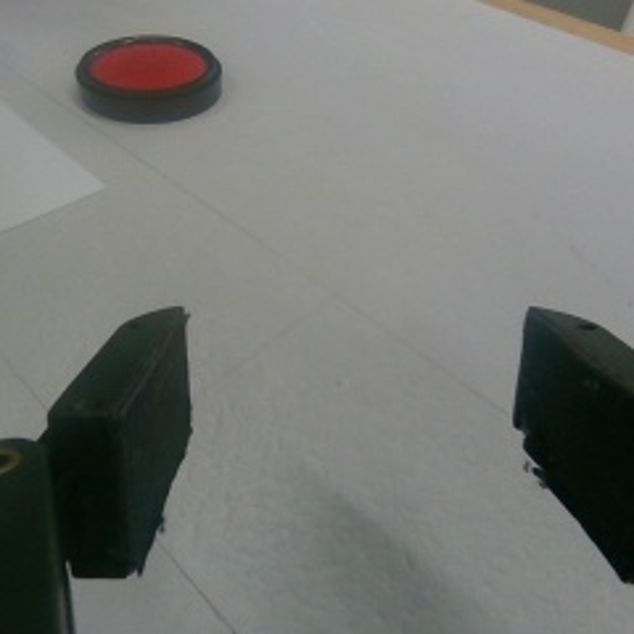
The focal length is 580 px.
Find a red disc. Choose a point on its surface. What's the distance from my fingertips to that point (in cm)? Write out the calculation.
Where the fingertips would meet: pixel (348, 349), depth ≈ 11.2 cm
Red disc: pixel (146, 67), depth ≈ 27.6 cm
Ahead = object depth − fingertip depth = 27.6 − 11.2 = 16.4 cm
Right of the fingertips ≈ -8.4 cm
Down from the fingertips ≈ -12.7 cm
Total distance = √(ahead² + right² + down²) = √(16.4² + (-8.4)² + (-12.7)²) = 22.4 cm
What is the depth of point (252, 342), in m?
0.177
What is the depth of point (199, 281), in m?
0.194
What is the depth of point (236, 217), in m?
0.218
